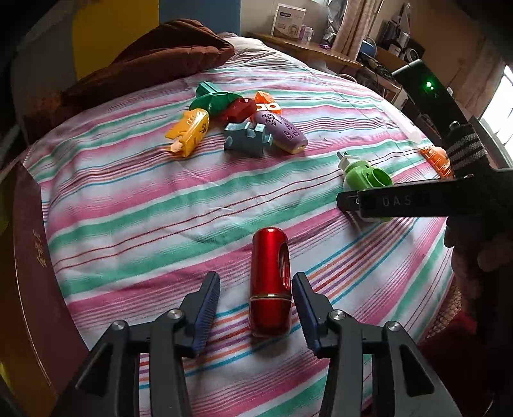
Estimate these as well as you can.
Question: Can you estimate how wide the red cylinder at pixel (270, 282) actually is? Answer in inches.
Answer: Around 1.0 in

